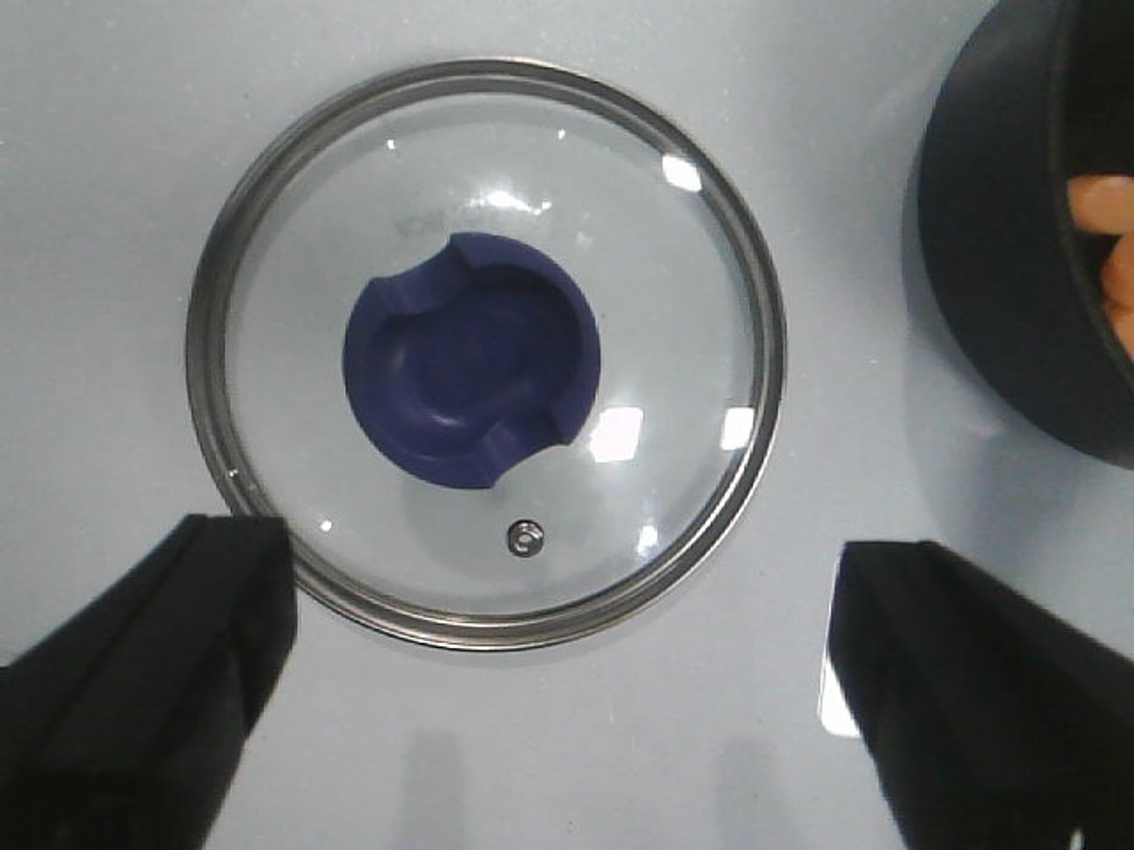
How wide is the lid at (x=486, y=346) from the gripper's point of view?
17.4cm
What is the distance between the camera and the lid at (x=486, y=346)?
21.1cm
